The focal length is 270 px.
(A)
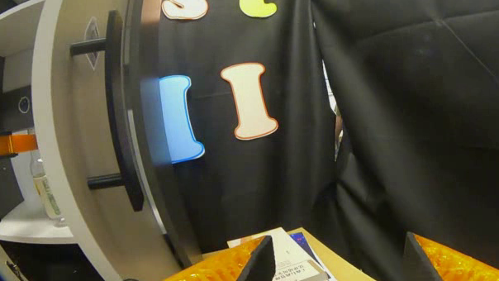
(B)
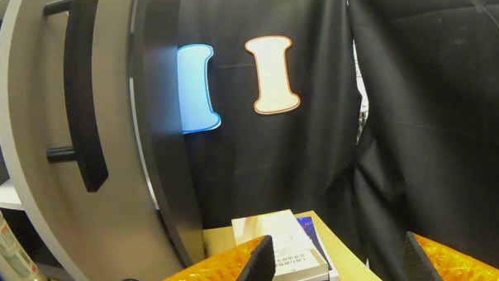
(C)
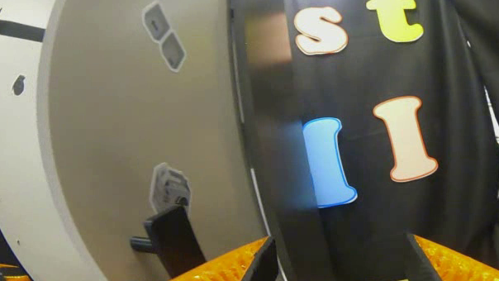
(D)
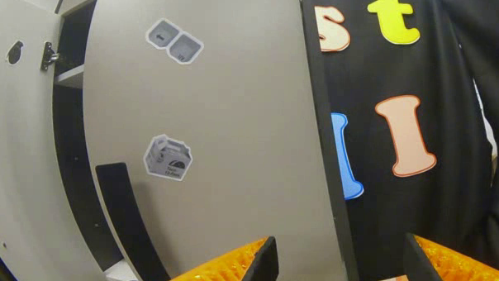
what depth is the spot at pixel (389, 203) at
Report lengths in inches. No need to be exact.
~29 inches
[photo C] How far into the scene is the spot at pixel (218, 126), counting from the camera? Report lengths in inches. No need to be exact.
~10 inches
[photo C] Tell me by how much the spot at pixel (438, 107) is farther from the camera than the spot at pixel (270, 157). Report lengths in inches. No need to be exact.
~14 inches
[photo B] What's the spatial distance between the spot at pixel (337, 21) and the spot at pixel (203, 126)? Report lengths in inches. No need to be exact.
~26 inches
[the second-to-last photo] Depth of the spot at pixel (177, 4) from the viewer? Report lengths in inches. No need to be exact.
~8 inches
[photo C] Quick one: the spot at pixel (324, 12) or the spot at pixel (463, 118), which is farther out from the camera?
the spot at pixel (324, 12)
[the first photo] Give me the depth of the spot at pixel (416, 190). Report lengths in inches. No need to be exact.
~25 inches
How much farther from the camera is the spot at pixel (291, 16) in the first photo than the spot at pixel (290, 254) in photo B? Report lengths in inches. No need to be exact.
20 inches
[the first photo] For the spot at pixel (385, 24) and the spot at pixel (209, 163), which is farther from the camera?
the spot at pixel (209, 163)
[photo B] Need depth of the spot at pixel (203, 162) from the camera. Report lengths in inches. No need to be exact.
~35 inches
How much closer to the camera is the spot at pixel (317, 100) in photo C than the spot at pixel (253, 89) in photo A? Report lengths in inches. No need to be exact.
6 inches
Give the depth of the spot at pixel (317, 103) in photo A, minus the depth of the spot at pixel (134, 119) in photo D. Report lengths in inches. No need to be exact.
28 inches
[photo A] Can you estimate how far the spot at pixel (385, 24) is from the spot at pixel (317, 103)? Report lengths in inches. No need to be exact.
~18 inches
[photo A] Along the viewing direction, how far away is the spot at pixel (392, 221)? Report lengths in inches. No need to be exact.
~30 inches
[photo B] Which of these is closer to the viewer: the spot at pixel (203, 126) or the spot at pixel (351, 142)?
the spot at pixel (203, 126)
